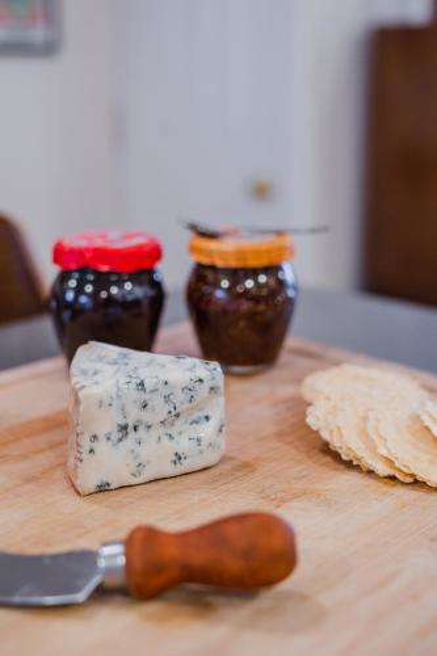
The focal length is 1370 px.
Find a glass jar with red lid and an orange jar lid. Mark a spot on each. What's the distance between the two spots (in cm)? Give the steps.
Glass jar with red lid: pixel (106, 290), depth ≈ 87.4 cm
Orange jar lid: pixel (242, 249), depth ≈ 88.6 cm
Offset across the image ≈ 9.1 cm
Depth offset = 88.6 - 87.4 = 1.2 cm
Straight-line distance = √(offset across the image² + depth offset²) = √(9.1² + 1.2²) = 9.2 cm
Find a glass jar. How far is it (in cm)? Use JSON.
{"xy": [242, 298], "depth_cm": 89.2}
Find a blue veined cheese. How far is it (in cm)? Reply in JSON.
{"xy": [142, 416], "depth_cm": 74.4}
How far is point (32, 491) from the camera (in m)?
0.749
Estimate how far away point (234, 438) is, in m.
0.815
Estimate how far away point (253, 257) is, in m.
0.889
